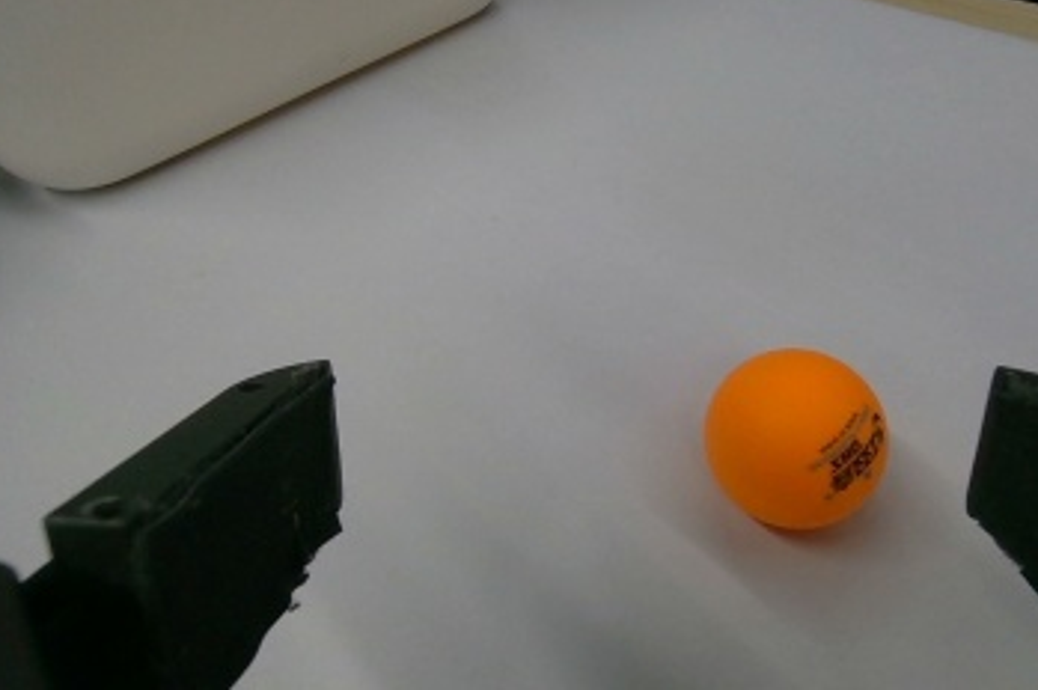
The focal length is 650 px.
From this photo, how wide is the orange ball? (in cm)
Answer: 3.8 centimetres.
what is distance between the orange ball seen at [798, 438] and the white tabletop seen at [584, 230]
(in cm)
Answer: 11.9 centimetres.
At what distance from the camera does the white tabletop appear? (in cm)
Answer: 22.6 centimetres.
